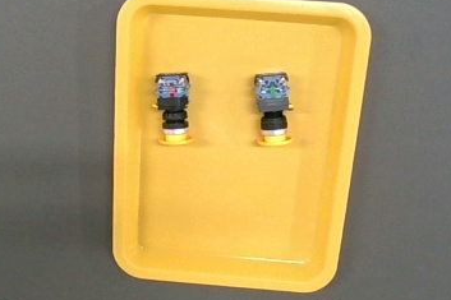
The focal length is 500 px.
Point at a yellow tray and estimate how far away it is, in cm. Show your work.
Location: (221, 208)
Endpoints: (115, 130), (354, 150)
Size in the image = sqrt((354 - 115)^2 + (150 - 130)^2) = 240 px
True size ≈ 26.3 cm
Depth = focal length * true size / size in the image = 500 * 26.3 / 240 = 54.8 cm
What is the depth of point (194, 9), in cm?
51.8
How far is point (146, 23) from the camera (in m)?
0.541
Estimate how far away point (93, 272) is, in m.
0.630
